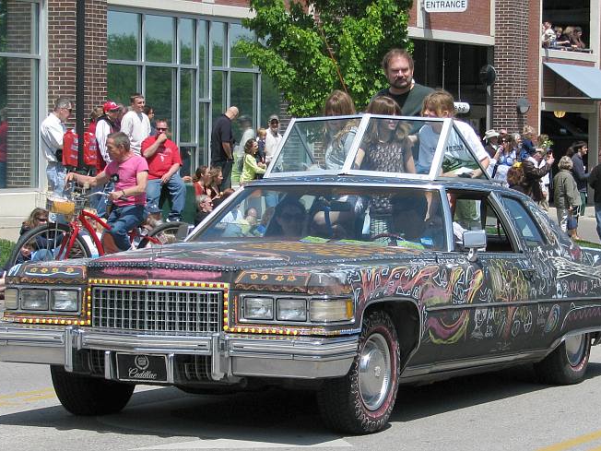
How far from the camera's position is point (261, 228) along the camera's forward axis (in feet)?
28.6

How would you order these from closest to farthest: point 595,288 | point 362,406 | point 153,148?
point 362,406 → point 595,288 → point 153,148

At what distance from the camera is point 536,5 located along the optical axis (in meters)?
36.0

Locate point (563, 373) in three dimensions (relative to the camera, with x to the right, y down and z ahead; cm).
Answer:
(199, 112, 979)

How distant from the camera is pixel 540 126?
38.7 m

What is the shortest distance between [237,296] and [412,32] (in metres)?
25.2

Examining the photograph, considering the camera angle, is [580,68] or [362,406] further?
[580,68]

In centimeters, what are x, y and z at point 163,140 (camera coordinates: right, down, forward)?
(-191, -118, 1806)

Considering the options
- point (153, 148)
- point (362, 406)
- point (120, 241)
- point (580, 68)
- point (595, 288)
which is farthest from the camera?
point (580, 68)

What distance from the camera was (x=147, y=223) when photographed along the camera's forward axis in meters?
15.1

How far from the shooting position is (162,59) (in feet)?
81.7

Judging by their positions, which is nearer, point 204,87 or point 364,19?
point 364,19

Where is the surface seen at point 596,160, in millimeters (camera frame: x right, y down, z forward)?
(9091, -2008, 39605)

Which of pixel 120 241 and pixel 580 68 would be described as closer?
pixel 120 241

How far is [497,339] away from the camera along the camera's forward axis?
8.69 meters

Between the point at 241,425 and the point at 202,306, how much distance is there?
1068 millimetres

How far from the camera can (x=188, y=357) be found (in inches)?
283

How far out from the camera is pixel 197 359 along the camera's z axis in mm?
7164

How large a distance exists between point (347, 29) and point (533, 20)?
17277mm

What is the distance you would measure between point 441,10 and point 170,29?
6747 mm

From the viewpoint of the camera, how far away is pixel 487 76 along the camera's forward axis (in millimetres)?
28980

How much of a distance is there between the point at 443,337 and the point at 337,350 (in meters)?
1.30

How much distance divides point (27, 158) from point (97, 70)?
1973 millimetres
